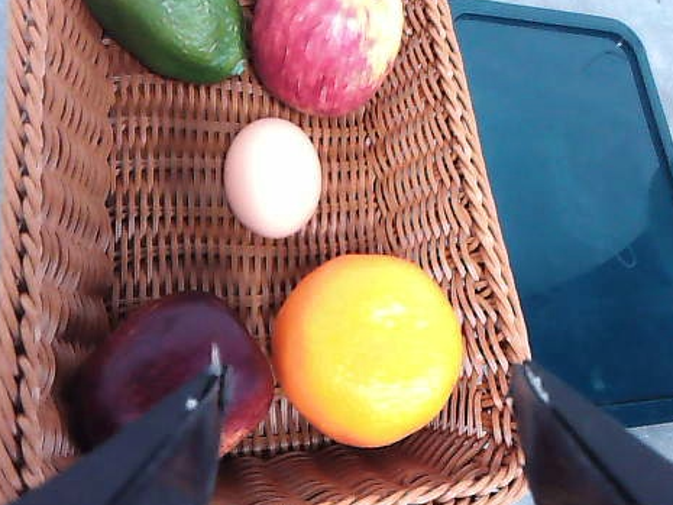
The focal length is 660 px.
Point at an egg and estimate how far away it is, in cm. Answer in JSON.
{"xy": [274, 175], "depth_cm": 28.2}
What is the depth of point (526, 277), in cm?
36.8
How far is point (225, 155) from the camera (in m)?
0.324
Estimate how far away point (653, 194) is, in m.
0.427
